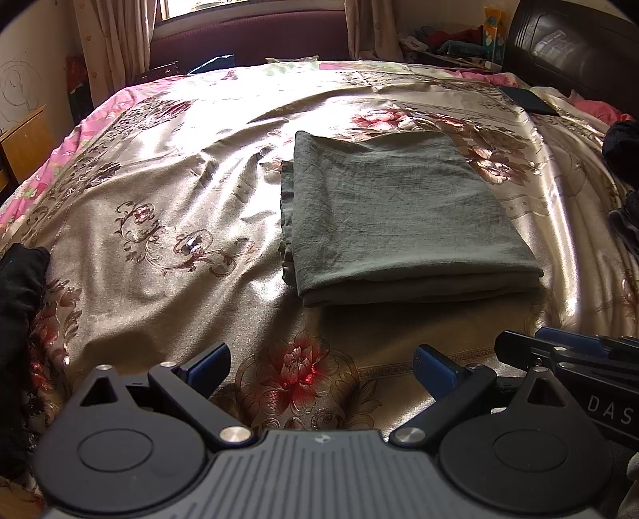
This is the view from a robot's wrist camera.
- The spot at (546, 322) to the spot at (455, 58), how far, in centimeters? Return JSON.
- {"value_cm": 180.4}
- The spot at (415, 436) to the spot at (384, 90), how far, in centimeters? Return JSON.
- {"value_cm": 70.7}
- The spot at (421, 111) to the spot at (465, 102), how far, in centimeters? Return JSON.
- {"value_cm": 20.0}
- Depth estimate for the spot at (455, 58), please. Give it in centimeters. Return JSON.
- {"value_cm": 125.9}
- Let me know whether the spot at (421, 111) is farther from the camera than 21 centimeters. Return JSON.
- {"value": true}
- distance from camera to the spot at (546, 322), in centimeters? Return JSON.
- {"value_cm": 18.2}
